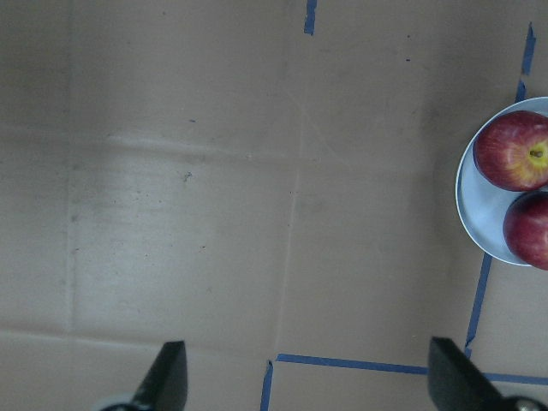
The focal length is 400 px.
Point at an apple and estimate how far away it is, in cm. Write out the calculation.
Position in the image: (510, 147)
Endpoints: (510, 112), (510, 190)
Size in the image = 190 − 112 = 78 px
True size ≈ 7.6 cm
Distance = focal length × true size / size in the image = 400 × 7.6 / 78 = 39.0 cm
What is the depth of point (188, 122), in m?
0.434
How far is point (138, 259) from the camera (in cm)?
45.9
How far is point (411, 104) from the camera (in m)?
0.432
